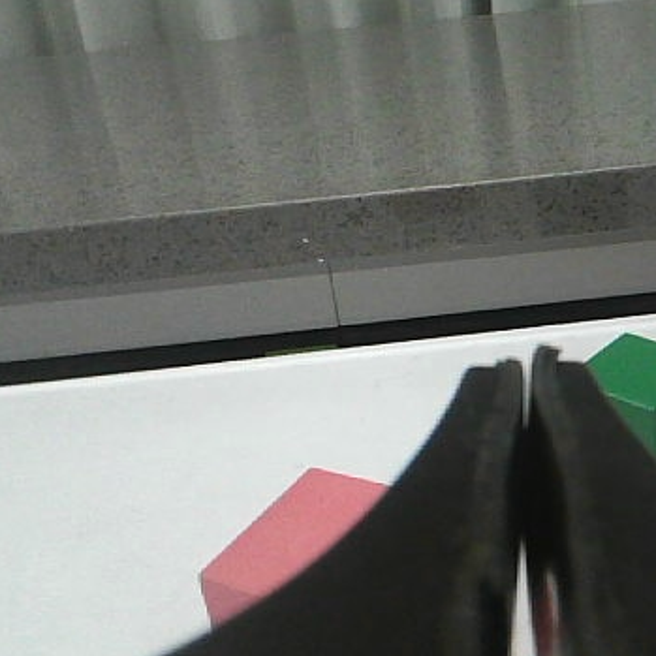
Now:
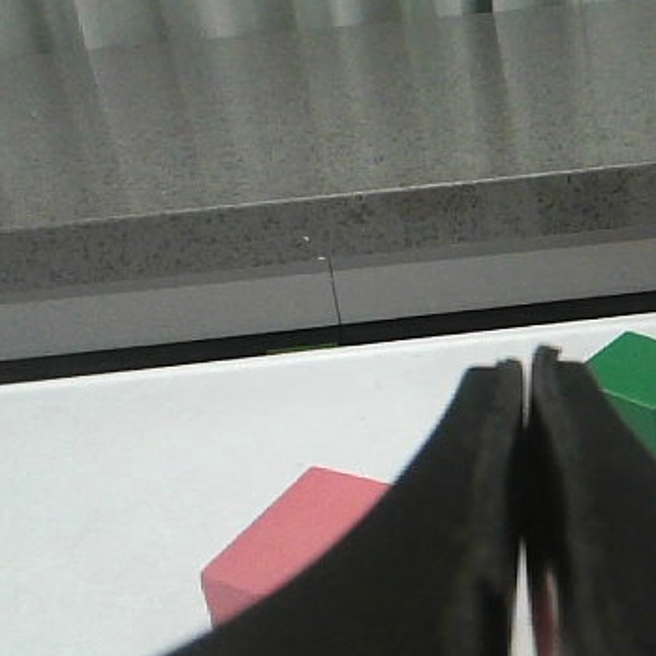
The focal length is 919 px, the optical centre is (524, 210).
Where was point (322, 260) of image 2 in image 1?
[321, 262]
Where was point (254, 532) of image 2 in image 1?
[253, 534]
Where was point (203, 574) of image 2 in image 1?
[202, 575]
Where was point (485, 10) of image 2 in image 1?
[485, 12]
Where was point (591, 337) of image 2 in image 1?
[589, 338]
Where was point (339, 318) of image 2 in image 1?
[338, 320]
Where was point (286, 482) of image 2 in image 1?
[285, 483]
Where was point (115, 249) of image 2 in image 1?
[114, 250]
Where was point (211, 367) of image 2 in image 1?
[210, 369]
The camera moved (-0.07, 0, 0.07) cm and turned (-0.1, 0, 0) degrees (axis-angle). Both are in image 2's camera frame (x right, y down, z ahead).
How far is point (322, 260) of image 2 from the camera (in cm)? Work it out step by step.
In image 1: (321, 262)
Lens distortion: small
Without the rotation = (321, 262) rotated by (0.1, 0, 0) degrees = (321, 260)
Disparity in x = 321 - 322 = -1 px, too small to triangulate
Estimated depth ~ 54.0 cm
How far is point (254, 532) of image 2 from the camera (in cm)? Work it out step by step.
In image 1: (253, 534)
Lens distortion: small
Without the rotation = (253, 534) rotated by (0.1, 0, 0) degrees = (253, 532)
Disparity in x = 253 - 254 = -1 px, too small to triangulate
Estimated depth ~ 32.6 cm
